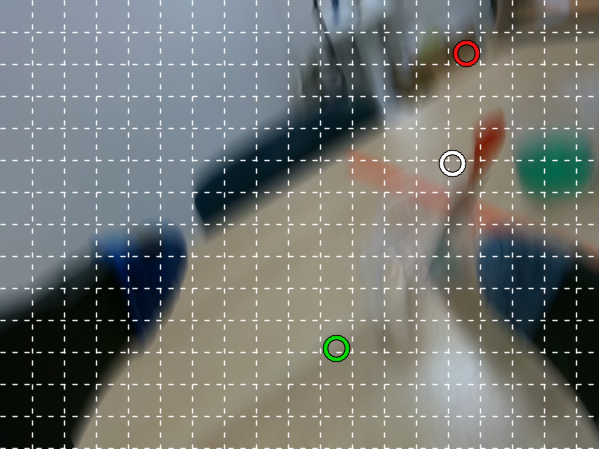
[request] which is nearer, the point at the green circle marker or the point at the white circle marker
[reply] The point at the green circle marker
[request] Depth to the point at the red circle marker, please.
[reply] 225.5 centimeters
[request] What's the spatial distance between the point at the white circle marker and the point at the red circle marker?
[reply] 214.1 centimeters
